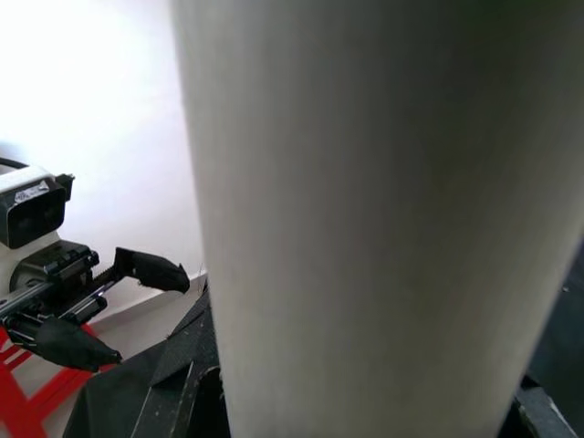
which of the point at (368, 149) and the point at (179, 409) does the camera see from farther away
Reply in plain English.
The point at (179, 409) is more distant.

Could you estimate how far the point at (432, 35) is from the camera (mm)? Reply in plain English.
Its depth is about 36 mm.

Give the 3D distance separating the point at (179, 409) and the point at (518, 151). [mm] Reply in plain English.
About 62 mm, straight-line.

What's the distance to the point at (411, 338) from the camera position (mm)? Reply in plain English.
Approximately 49 mm.

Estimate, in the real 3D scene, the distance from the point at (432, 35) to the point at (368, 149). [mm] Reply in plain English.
approx 13 mm

